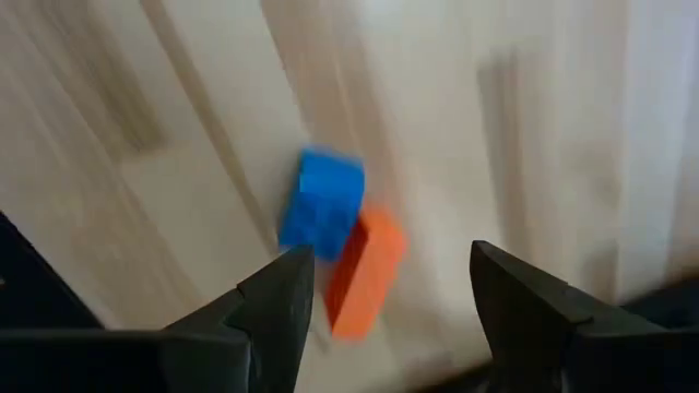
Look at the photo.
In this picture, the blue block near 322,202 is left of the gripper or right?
Looks like left.
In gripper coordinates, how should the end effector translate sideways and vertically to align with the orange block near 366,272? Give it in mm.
To center the orange block near 366,272 on the tool axis, the gripper moves 6 millimeters to the left and 39 millimeters down.
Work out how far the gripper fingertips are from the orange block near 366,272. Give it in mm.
The fingertips are 67 millimeters from the orange block near 366,272.
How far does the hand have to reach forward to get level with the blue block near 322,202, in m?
Still 0.059 meters.
